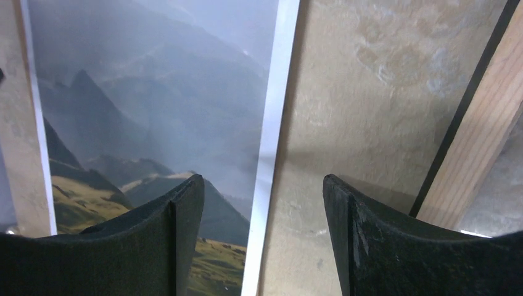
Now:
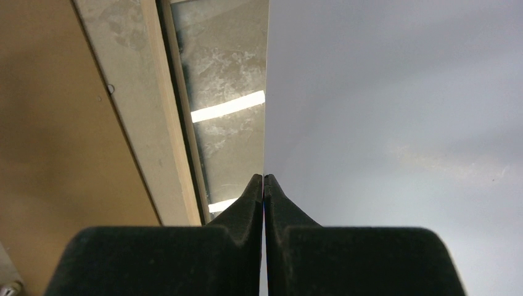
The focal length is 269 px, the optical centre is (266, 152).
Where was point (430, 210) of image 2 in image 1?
out of view
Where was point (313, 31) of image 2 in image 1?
out of view
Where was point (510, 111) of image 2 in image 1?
out of view
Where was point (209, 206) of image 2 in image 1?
out of view
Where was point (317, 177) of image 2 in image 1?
out of view
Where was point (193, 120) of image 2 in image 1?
hidden
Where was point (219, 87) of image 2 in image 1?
out of view
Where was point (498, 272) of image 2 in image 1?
out of view
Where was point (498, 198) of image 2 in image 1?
out of view
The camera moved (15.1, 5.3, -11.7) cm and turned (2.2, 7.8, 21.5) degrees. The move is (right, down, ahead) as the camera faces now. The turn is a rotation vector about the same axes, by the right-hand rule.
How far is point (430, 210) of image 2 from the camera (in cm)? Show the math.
Same point in image 1: out of view, so can't triangulate
Estimated depth ≈ 23.2 cm
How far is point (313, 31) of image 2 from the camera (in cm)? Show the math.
Same point in image 1: out of view, so can't triangulate
Estimated depth ≈ 20.9 cm
